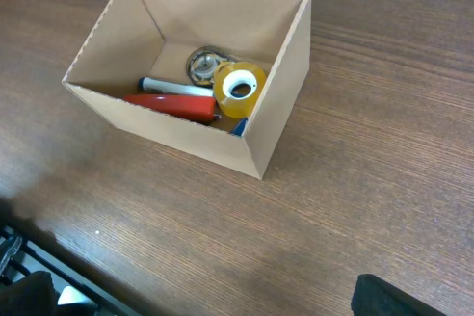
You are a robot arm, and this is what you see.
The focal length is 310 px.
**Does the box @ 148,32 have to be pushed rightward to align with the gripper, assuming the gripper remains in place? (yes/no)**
Yes

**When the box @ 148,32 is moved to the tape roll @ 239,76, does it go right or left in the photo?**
Right

